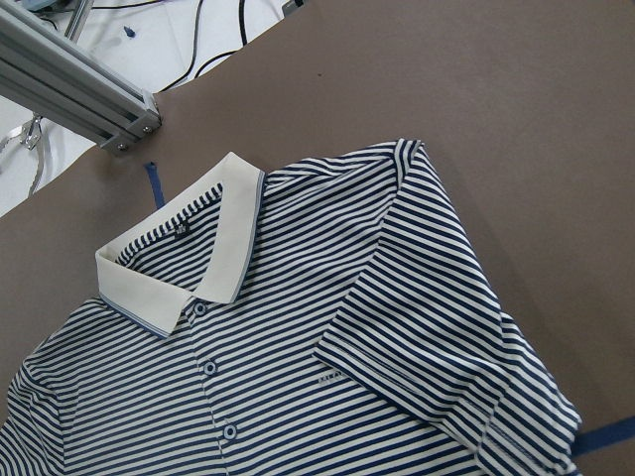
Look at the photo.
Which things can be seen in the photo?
A striped shirt, a brown surface, a metal frame, dark cables and blue tape-like strips
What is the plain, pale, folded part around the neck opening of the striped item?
A shirt collar
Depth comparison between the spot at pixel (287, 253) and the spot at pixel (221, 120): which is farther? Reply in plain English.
It would be the spot at pixel (221, 120).
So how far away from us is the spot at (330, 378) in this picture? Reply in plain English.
Approximately 324 millimeters.
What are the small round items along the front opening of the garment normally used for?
They are normally used to fasten the front of the garment closed.
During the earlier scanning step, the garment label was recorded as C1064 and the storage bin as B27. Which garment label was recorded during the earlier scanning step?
The recorded garment label was C1064.
